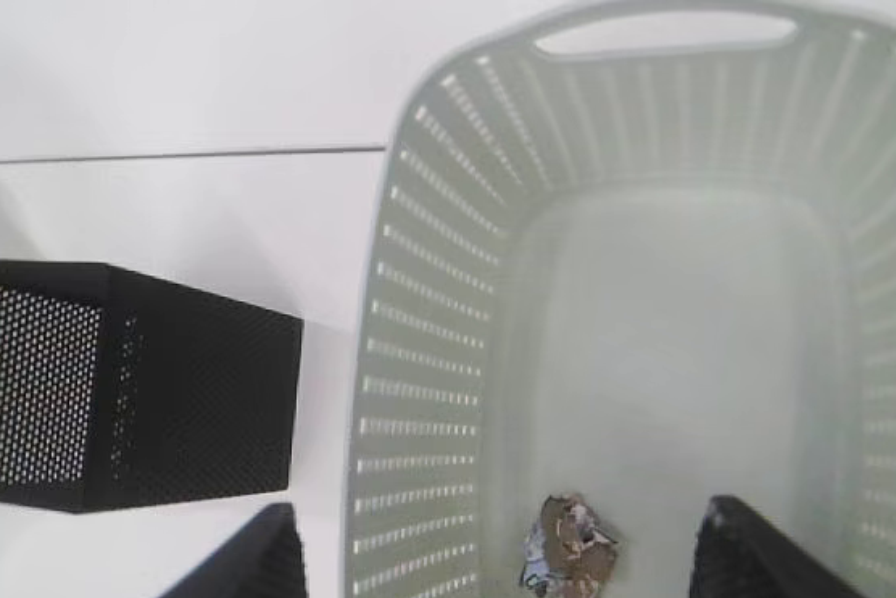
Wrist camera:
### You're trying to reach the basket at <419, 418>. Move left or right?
Left.

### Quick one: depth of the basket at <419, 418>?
10.0 inches.

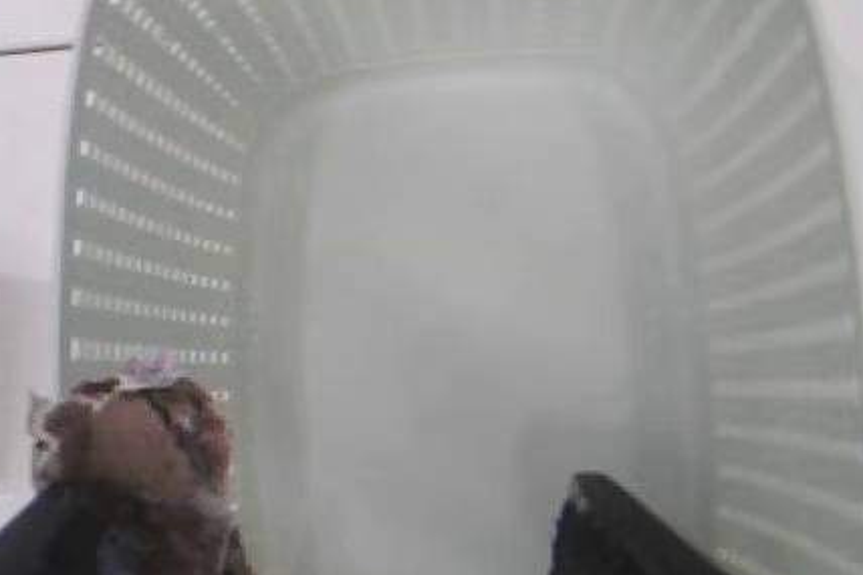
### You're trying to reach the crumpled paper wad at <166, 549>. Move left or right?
Left.

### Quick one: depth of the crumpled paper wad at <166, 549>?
4.7 inches.

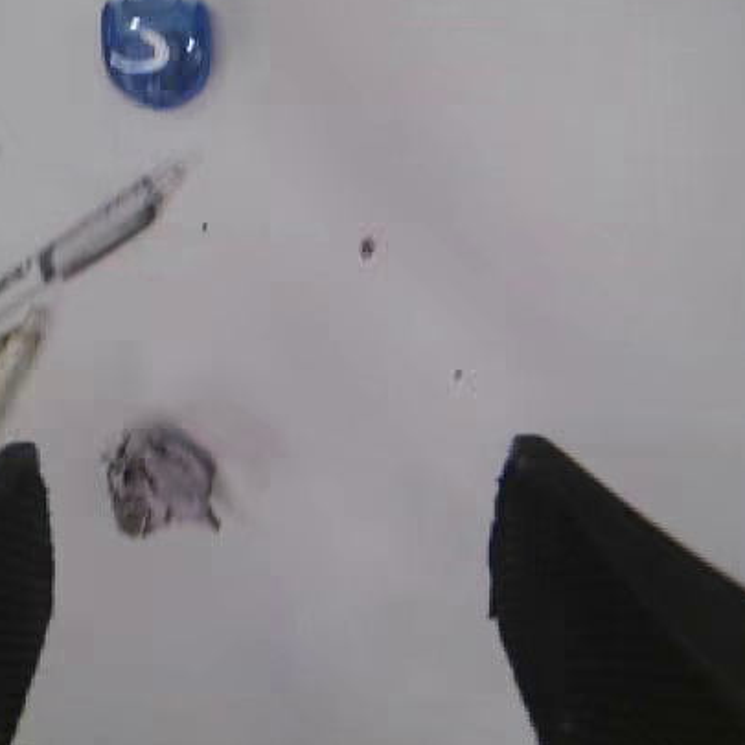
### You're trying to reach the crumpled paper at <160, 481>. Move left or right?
Left.

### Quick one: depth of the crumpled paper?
12.4 inches.

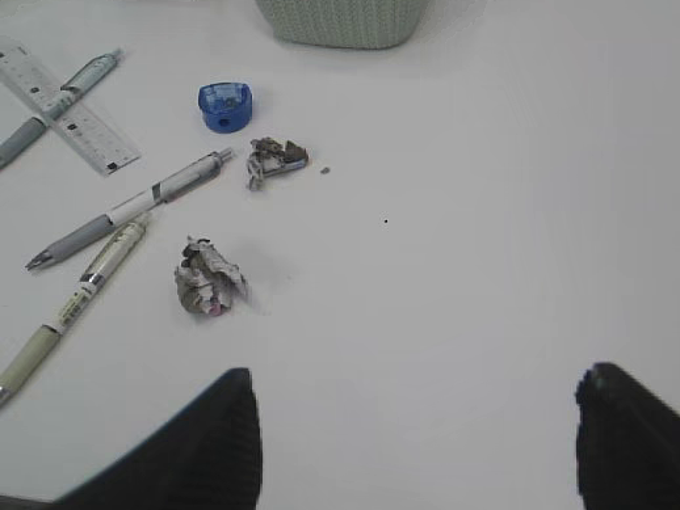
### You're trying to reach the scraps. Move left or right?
Left.

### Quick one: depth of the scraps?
14.8 inches.

